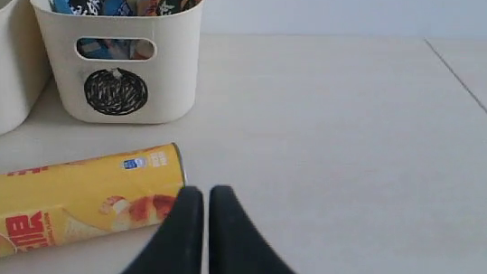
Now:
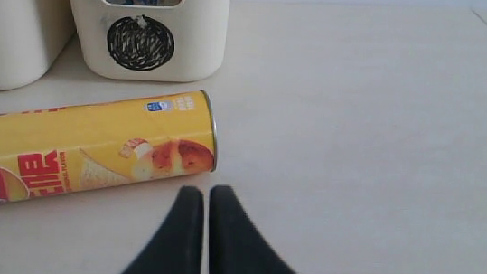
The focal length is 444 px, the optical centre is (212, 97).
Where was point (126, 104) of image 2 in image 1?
[104, 162]
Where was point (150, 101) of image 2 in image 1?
[126, 158]
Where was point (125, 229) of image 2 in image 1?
out of view
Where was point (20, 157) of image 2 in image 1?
[7, 220]
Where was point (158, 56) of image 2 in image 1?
[133, 102]
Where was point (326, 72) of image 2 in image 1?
[290, 109]
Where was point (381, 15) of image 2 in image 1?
[341, 46]
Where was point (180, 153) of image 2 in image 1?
[154, 206]
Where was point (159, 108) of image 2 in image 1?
[135, 166]
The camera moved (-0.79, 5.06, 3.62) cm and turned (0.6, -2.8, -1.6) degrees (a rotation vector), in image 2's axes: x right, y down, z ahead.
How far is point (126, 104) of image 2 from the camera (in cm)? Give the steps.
Match in image 1: (104, 162)
Lens distortion: small
Without the rotation = (104, 162) rotated by (-0.6, 2.8, 1.6) degrees = (125, 163)
Parallax in y = 163 - 104 = 59 px
Pixels from centre = 163 - 97 = 66 px
Depth = (focal length * move down - pixels from centre * move ahead) / parallax = (444 * 5.06 - 66 * 3.62) / 59 = (2246.64 - 238.92) / 59 = 2007.72 / 59 = 34.0 cm
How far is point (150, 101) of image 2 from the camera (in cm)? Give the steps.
Match in image 1: (126, 158)
Lens distortion: small
Without the rotation = (126, 158) rotated by (-0.6, 2.8, 1.6) degrees = (146, 160)
Parallax in y = 160 - 101 = 59 px
Pixels from centre = 160 - 97 = 63 px
Depth = (focal length * move down - pixels from centre * move ahead) / parallax = (444 * 5.06 - 63 * 3.62) / 59 = (2246.64 - 228.06) / 59 = 2018.58 / 59 = 34.2 cm
